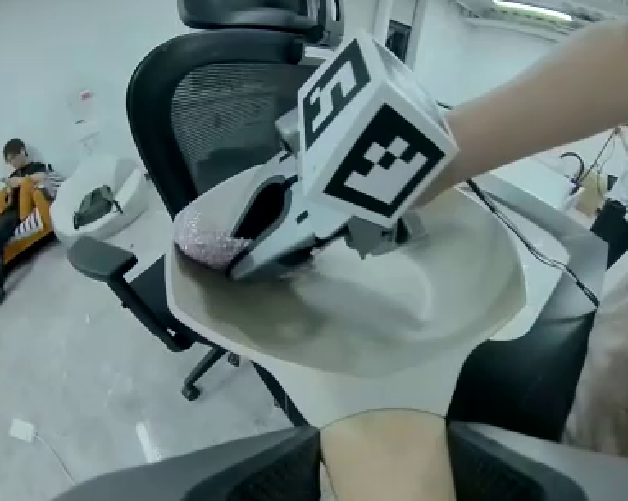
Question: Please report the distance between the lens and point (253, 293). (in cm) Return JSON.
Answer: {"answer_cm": 21.9}

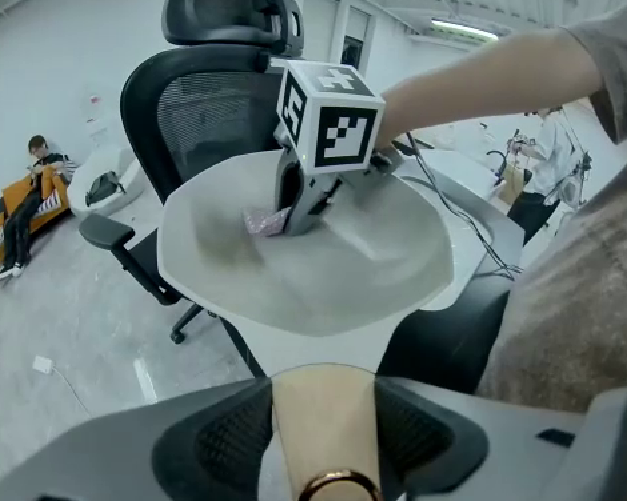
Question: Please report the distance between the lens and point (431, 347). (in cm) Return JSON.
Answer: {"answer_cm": 20.6}

